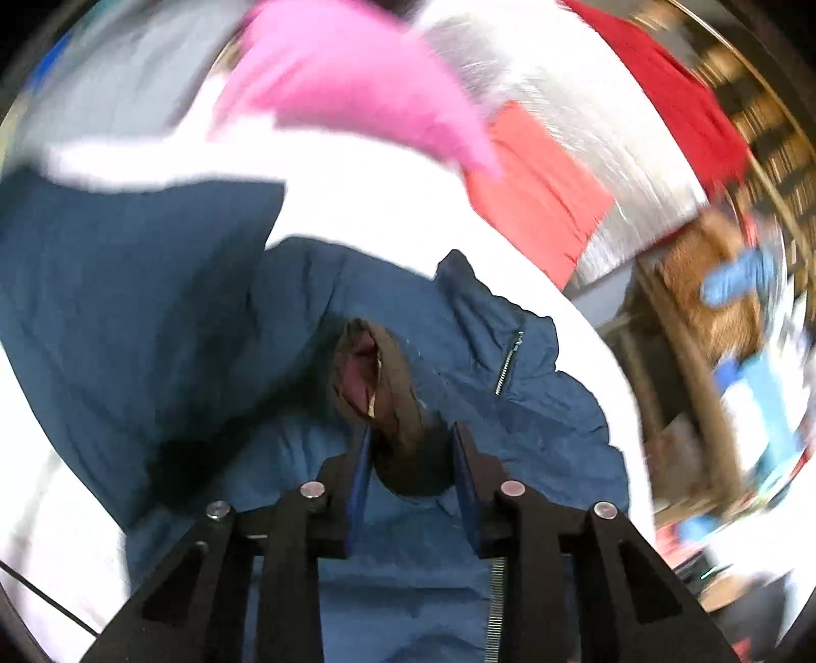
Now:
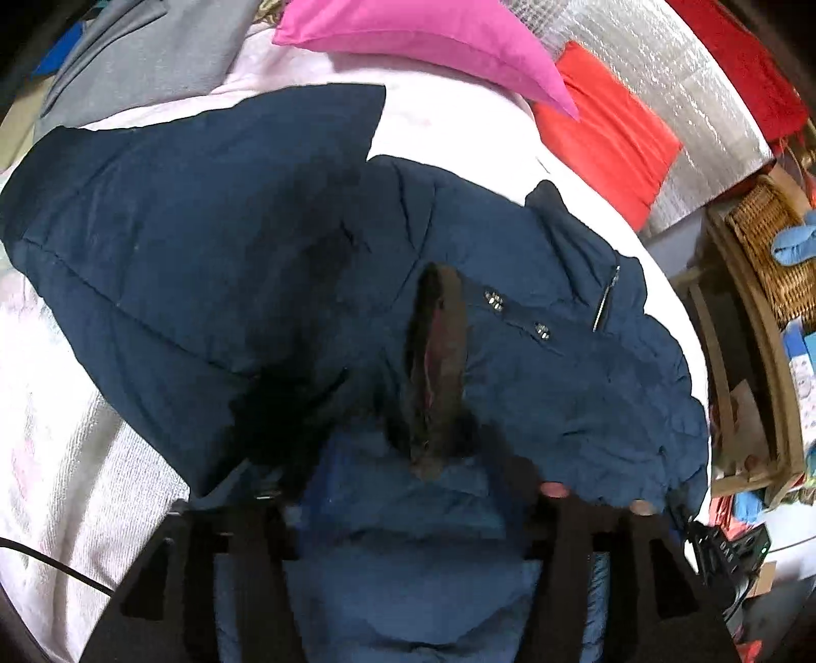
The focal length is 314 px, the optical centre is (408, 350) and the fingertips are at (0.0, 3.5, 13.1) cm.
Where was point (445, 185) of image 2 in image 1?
[350, 264]
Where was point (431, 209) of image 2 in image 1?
[333, 289]
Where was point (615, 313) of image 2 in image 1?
[519, 375]
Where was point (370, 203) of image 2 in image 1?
[274, 285]
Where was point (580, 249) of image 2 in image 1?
[482, 317]
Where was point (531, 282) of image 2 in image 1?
[431, 351]
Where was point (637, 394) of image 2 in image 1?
[540, 450]
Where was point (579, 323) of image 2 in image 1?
[479, 387]
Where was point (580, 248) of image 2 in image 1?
[482, 316]
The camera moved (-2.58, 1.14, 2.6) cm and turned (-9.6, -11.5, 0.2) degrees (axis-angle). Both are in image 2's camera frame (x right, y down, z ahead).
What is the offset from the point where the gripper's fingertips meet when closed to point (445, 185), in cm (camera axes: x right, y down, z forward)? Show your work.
Same point in image 1: (350, 264)
Lens distortion: too large to triangulate
Estimated depth ≈ 21.1 cm
Right of the camera ≈ 2.8 cm
Down from the camera ≈ -12.3 cm
From the fingertips = (right, down, depth) - fingertips = (2.8, -12.3, 21.1) - (0.0, 3.5, 13.1) = (2.8, -15.8, 8.0) cm
Would the fingertips close on that exact spot? no
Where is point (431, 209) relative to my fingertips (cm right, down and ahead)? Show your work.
Same point in image 1: (333, 289)
Lens distortion: too large to triangulate
Estimated depth ≈ 19.8 cm
Right of the camera ≈ 1.6 cm
Down from the camera ≈ -9.6 cm
From the fingertips = (right, down, depth) - fingertips = (1.6, -9.6, 19.8) - (0.0, 3.5, 13.1) = (1.6, -13.1, 6.7) cm
Would the fingertips close on that exact spot? no
